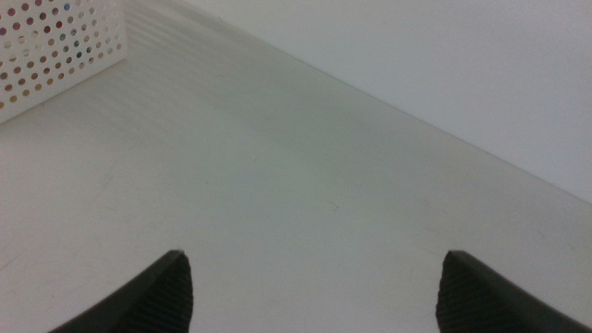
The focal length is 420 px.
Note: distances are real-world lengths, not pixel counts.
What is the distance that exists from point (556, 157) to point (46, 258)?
1.877 feet

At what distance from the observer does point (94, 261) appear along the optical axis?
0.397 metres

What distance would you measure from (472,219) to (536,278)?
0.086 meters

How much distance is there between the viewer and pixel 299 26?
2.117 feet

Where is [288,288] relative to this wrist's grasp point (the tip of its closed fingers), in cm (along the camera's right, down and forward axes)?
(-1.4, 8.4, 27.8)

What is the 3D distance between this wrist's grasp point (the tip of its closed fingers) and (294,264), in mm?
304

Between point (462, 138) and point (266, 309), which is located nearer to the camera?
point (266, 309)

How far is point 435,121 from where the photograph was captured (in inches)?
23.23

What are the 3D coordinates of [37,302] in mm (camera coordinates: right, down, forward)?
(-225, 120, 366)

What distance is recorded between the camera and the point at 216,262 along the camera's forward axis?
0.408 metres

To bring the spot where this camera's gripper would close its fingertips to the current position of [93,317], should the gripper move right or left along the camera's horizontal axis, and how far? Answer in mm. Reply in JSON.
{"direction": "left", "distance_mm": 45}

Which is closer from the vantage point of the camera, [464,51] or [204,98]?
[464,51]

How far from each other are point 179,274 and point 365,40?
53.6cm

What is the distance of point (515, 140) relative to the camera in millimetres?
532

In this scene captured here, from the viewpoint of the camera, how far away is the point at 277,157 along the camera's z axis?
1.688 ft

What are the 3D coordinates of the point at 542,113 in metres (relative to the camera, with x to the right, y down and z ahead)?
(0.290, -0.062, 0.494)

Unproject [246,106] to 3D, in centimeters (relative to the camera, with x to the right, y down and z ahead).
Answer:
(-6.8, -8.1, 57.6)

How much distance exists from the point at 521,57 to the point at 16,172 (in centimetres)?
57.5

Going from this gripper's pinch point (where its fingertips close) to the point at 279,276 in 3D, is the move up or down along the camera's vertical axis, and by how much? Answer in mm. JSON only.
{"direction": "down", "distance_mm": 75}

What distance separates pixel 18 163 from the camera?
1.540 feet

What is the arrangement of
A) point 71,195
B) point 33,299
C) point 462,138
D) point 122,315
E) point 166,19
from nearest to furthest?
point 122,315 → point 33,299 → point 71,195 → point 462,138 → point 166,19

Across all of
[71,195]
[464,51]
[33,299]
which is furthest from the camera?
[464,51]

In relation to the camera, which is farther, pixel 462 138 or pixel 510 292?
pixel 462 138

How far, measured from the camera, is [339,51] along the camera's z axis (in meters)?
0.625

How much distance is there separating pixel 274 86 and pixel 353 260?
11.76 inches

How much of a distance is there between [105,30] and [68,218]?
275 millimetres

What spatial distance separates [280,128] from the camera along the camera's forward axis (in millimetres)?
552
